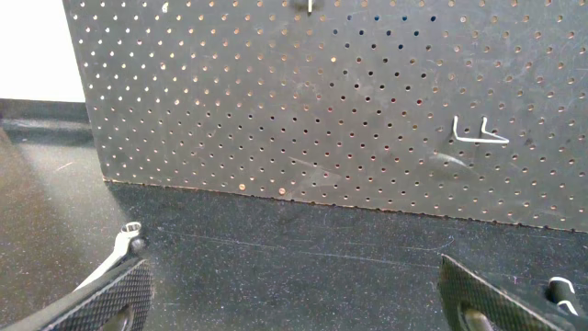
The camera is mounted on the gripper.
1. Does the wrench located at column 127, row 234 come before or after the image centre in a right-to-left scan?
after
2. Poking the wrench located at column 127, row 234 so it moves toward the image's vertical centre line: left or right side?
left
